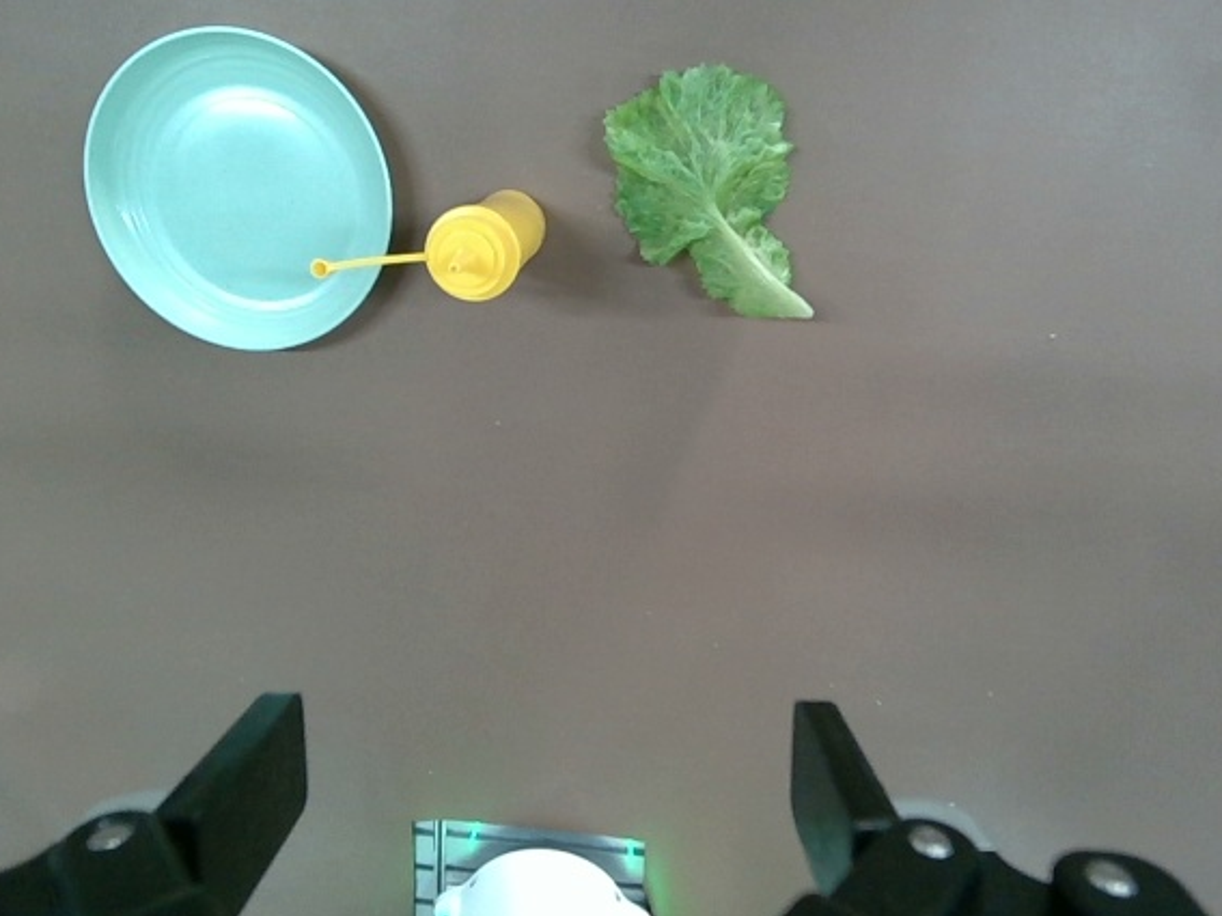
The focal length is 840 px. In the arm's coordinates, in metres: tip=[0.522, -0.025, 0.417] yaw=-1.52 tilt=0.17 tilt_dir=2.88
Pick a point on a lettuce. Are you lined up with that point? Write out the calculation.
Lettuce: at (703, 182)
Spot straight below the gripper: (621, 331)
Offset right in the picture ~ 0.052 m
Offset up in the picture ~ 0.097 m
Picture right, in the arm's axes = (cos(yaw), sin(yaw)) = (cos(-1.52), sin(-1.52)) = (0.051, -0.999)
Picture up, in the arm's axes = (-sin(yaw), cos(yaw)) = (0.999, 0.051)
Move = offset right * picture right + offset up * picture up = 0.052 * (0.051, -0.999) + 0.097 * (0.999, 0.051) = (0.100, -0.047) m
Goal = tip + move = (0.522, -0.025) + (0.100, -0.047) = (0.622, -0.072) m
Distance to move = sqrt(0.100**2 + (-0.047)**2) = 0.110 m
Lined up (within 0.02 m)? 0.110 >= 0.02, so no
